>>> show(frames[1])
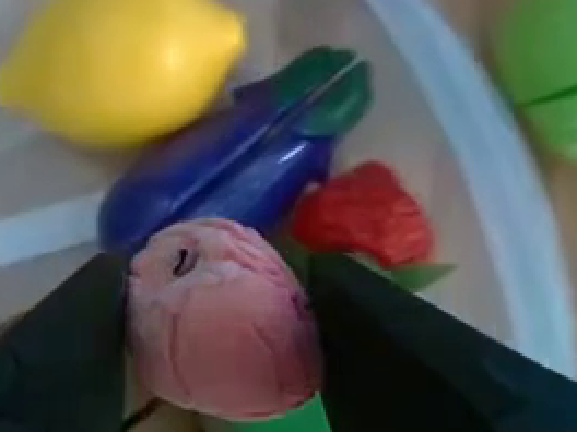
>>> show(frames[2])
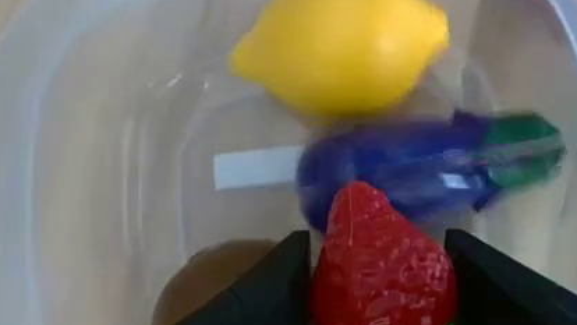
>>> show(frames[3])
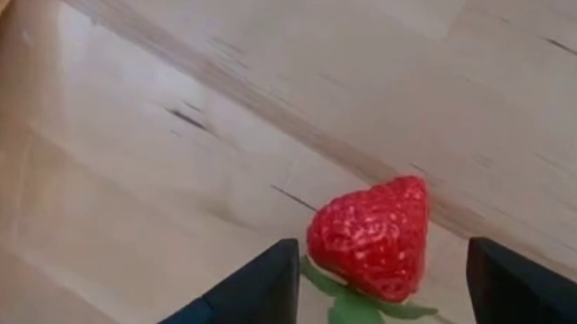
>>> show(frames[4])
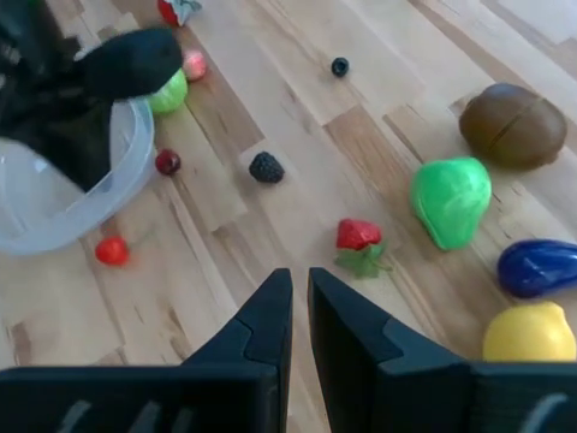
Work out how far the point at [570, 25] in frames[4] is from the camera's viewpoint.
approximately 327 mm
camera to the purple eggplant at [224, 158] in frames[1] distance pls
approximately 153 mm
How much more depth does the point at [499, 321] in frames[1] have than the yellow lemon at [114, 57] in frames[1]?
approximately 36 mm
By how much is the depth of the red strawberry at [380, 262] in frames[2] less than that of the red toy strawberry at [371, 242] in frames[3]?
29 mm
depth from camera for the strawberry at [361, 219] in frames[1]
approximately 153 mm
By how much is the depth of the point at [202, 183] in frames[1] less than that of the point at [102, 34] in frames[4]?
256 mm
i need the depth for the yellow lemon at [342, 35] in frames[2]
approximately 116 mm
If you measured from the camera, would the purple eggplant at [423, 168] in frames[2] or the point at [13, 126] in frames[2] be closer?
the purple eggplant at [423, 168] in frames[2]
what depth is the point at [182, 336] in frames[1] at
approximately 93 mm
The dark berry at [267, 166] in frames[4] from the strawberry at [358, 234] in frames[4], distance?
approximately 90 mm
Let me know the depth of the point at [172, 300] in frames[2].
approximately 116 mm
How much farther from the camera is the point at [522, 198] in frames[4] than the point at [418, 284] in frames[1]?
129 mm
